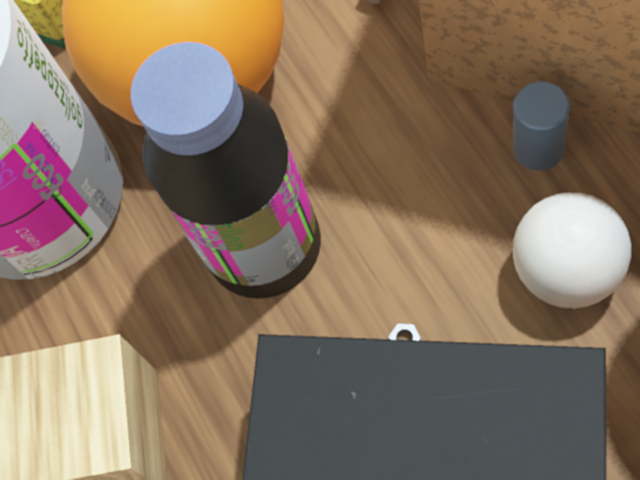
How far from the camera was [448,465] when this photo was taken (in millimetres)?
345

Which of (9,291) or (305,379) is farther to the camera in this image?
(9,291)

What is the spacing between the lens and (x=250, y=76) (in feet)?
1.374

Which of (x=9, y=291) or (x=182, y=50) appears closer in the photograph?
(x=182, y=50)

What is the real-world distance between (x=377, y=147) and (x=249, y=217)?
0.097 metres

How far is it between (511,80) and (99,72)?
0.151m

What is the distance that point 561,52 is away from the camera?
40.0cm

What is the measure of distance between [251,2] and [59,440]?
164 mm

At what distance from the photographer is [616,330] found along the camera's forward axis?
0.405m

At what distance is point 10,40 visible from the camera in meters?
0.347

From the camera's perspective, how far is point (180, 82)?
1.080 ft

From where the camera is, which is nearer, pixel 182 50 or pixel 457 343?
pixel 182 50

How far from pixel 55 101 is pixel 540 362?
17.9 centimetres

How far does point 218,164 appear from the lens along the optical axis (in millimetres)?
341

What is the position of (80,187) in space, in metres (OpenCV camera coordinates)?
(-0.086, -0.019, 0.412)

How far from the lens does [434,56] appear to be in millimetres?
435

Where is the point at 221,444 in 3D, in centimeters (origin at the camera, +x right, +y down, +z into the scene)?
(-3.5, 7.3, 41.1)
